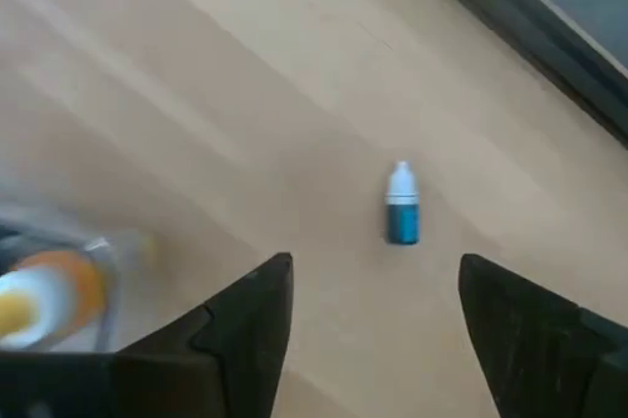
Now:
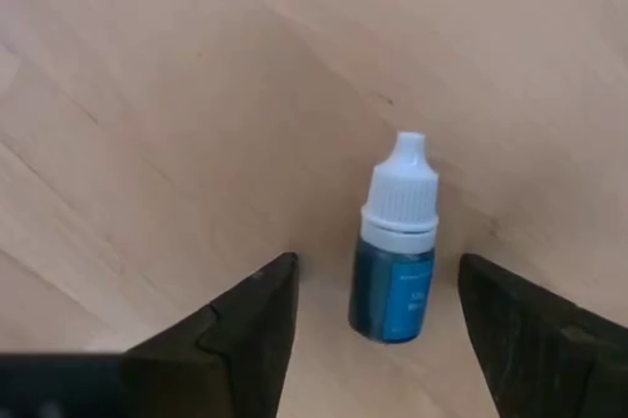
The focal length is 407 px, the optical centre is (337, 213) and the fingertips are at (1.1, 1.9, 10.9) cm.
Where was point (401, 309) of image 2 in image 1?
[408, 228]
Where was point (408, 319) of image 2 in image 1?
[412, 233]
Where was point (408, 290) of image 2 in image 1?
[410, 219]
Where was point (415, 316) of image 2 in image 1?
[415, 232]
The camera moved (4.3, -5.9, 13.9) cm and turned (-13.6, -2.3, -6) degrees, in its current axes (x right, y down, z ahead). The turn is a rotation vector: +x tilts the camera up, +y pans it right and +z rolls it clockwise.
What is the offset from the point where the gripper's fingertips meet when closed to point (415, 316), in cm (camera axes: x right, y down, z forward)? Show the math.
Same point in image 1: (415, 232)
Lens distortion: small
Corrected for the turn = (415, 232) rotated by (13.6, 2.3, 6) degrees = (436, 144)
Shift in y = 144 - 316 = -172 px
Pixels from centre = 144 - 213 = -69 px
Depth = (focal length × move down - pixels from centre × move ahead) / shift = (407 × (-5.9) - (-69) × 13.9) / (-172) = (-2401.3 - (-959.1)) / (-172) = -1442.2 / (-172) = 8.4 cm
Right of the camera = (x - centre x) × depth / focal length = (415 - 337) × 8.4 / 407 = 1.6 cm
Down from the camera = (y - centre y) × depth / focal length = (316 - 213) × 8.4 / 407 = 2.1 cm
From the fingertips = (right, down, depth) - fingertips = (1.6, 2.1, 8.4) - (1.1, 1.9, 10.9) = (0.5, 0.2, -2.5) cm
Between the fingers? yes
